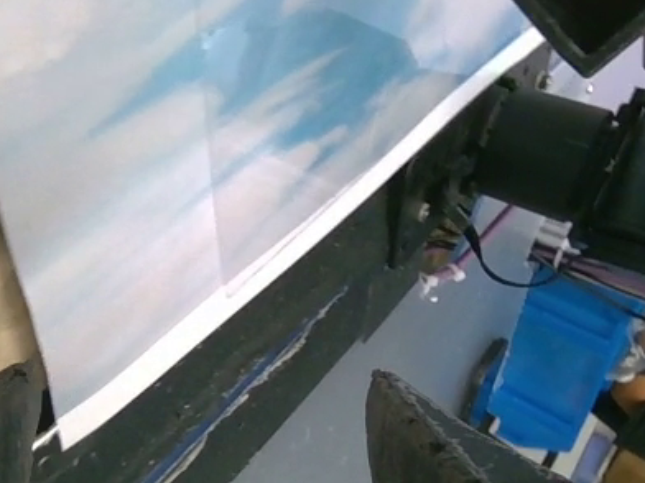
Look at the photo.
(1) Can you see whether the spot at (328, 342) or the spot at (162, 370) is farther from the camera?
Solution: the spot at (328, 342)
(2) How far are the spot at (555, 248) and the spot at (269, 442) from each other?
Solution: 19.8 in
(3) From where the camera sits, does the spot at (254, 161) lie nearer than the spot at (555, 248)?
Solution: yes
